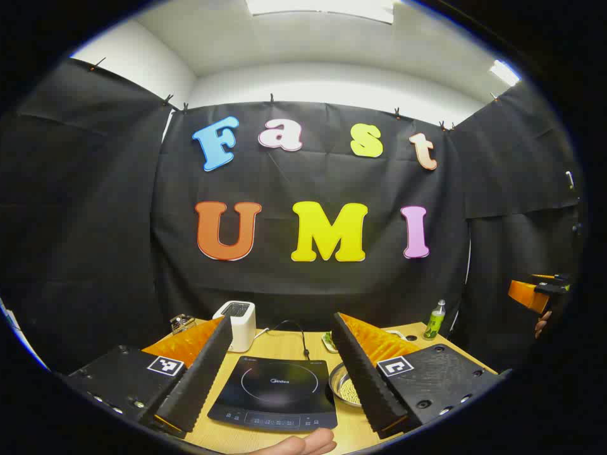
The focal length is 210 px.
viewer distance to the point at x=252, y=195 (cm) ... 90.5
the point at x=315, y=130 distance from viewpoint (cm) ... 96.4
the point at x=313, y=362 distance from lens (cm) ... 48.4
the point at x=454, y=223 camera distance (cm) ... 93.5
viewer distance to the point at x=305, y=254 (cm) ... 89.9
